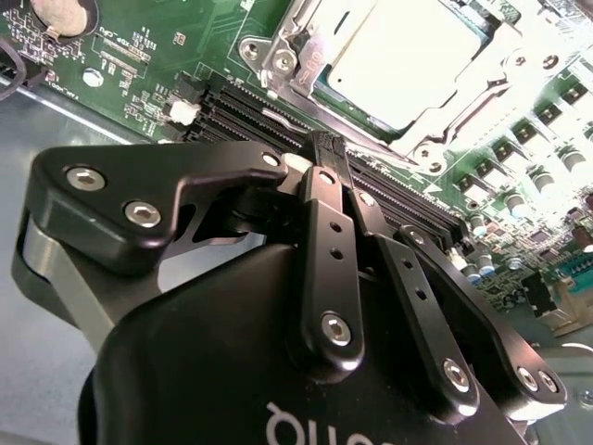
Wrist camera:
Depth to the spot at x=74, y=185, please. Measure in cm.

7.0 centimetres

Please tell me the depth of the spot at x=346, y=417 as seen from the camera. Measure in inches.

2.5 inches

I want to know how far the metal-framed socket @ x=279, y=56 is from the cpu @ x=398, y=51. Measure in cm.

4.3 centimetres

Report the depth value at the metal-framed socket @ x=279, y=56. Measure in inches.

5.4 inches

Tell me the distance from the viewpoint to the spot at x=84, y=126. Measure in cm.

16.2 centimetres

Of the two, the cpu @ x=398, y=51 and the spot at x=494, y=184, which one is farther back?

The spot at x=494, y=184

